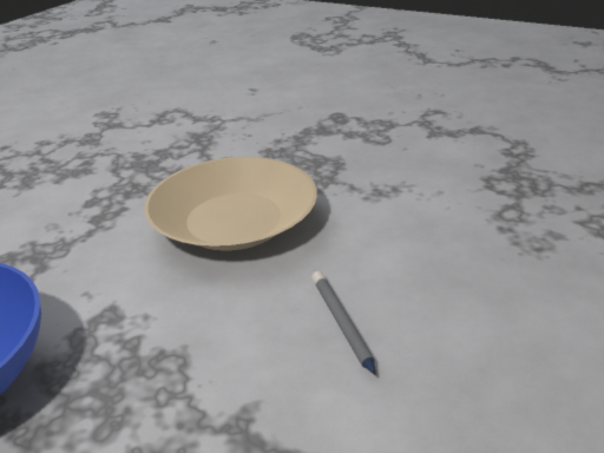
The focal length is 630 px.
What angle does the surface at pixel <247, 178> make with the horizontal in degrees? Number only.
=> 37
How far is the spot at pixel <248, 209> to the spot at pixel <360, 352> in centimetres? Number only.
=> 20
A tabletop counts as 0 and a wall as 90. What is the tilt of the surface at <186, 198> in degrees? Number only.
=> 34
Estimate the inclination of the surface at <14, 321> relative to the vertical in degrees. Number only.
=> 46
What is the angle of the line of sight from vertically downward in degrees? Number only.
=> 57
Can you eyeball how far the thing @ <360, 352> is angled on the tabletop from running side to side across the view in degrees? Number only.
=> 71
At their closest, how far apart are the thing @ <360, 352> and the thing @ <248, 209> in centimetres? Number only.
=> 4
